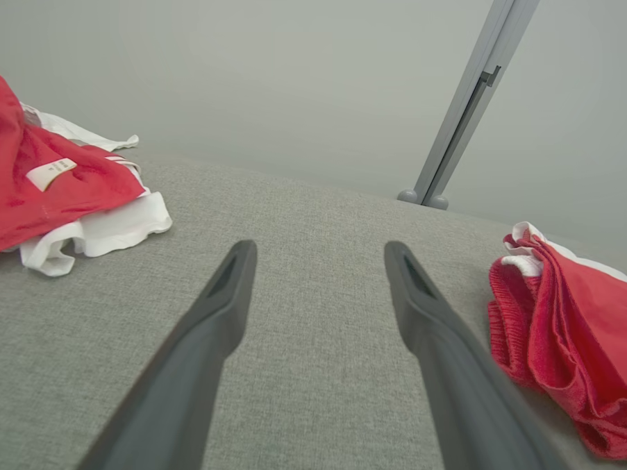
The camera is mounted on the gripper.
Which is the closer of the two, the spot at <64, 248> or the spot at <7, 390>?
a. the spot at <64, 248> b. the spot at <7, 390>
b.
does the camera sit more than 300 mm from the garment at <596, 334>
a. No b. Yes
a.
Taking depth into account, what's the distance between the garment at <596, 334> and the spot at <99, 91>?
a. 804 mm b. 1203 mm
a.
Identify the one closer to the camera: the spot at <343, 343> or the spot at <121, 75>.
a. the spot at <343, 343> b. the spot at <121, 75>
a.
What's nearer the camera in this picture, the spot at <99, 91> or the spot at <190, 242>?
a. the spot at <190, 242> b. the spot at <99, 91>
a.
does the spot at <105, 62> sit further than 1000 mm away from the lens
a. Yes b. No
b.
